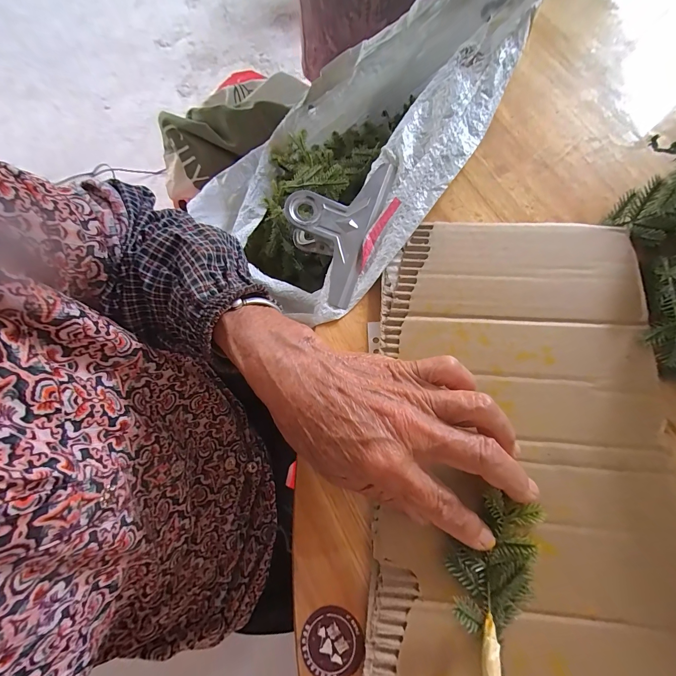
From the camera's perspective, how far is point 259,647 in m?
0.82

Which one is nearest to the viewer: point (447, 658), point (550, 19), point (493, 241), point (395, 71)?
point (447, 658)

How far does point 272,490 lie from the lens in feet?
1.24

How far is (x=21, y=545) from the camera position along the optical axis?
143 mm

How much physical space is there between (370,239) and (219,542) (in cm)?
32.7

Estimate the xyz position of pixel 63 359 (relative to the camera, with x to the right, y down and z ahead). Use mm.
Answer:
(-161, 12, 191)

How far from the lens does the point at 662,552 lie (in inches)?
6.88

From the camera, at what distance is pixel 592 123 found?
0.27 m

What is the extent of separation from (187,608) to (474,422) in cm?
34.9

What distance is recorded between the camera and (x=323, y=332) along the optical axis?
232mm

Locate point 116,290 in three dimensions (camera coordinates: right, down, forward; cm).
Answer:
(-16.1, -3.4, 23.5)

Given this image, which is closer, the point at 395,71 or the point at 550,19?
the point at 550,19

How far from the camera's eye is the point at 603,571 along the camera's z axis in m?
0.18

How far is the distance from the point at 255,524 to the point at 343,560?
222mm

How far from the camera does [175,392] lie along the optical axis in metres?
0.28

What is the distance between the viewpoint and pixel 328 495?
0.20 m

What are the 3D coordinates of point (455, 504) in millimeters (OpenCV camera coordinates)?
(61, 86, 168)

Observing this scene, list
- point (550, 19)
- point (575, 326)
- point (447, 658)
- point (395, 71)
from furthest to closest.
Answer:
1. point (395, 71)
2. point (550, 19)
3. point (575, 326)
4. point (447, 658)

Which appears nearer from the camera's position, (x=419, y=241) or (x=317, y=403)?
(x=317, y=403)

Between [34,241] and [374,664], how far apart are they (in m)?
0.30

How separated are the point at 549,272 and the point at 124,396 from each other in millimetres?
311

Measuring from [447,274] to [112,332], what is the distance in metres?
0.23

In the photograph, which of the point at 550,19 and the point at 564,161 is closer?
the point at 564,161
